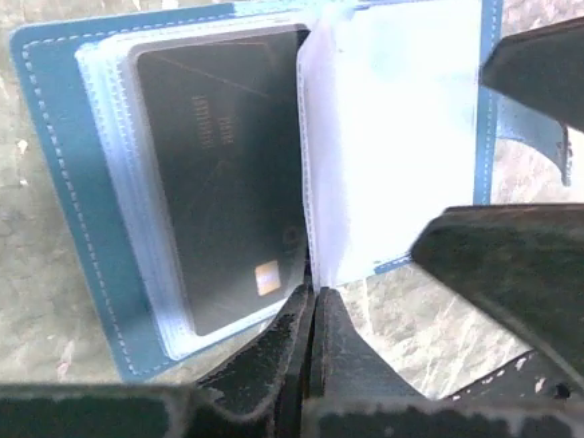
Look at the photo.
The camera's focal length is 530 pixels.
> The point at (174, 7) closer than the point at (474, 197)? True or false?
True
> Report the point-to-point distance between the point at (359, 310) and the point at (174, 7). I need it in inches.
Approximately 5.3 inches
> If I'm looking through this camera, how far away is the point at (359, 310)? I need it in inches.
Approximately 8.7 inches
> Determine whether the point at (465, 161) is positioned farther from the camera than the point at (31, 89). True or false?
True
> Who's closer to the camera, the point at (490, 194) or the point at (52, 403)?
The point at (52, 403)
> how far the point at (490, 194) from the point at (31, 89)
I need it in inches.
Approximately 7.2 inches
